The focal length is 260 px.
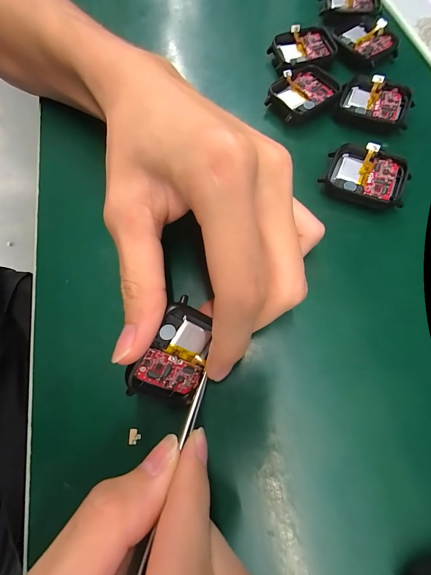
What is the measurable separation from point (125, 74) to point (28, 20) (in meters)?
0.10

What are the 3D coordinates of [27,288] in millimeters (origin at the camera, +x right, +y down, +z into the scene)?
(-233, 1, 325)

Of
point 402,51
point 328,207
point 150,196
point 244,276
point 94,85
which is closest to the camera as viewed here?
point 244,276

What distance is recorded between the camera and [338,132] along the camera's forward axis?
180 millimetres

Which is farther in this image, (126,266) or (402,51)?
(402,51)

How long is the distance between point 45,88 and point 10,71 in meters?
0.04

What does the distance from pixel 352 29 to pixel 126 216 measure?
0.781 feet

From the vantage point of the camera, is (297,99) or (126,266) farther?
(297,99)

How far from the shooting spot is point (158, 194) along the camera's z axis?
0.11 meters

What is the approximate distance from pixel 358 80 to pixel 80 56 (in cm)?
17.7

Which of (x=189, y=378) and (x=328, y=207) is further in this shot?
(x=328, y=207)

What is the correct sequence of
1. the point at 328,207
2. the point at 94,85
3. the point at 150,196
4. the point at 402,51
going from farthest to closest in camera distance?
1. the point at 402,51
2. the point at 328,207
3. the point at 94,85
4. the point at 150,196

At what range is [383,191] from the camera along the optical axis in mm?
154

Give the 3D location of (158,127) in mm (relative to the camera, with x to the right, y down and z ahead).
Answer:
(-22, -61, 101)

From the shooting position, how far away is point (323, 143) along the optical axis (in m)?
0.18

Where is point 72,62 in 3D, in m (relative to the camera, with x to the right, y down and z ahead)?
(-0.077, -0.121, 0.140)

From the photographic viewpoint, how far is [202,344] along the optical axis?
0.413 feet

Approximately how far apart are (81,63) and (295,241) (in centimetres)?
14.5

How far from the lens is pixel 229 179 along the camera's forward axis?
0.276 ft

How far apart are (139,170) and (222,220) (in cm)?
4.9

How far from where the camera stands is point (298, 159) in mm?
176

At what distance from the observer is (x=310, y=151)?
178 millimetres

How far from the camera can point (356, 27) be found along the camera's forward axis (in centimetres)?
20.0
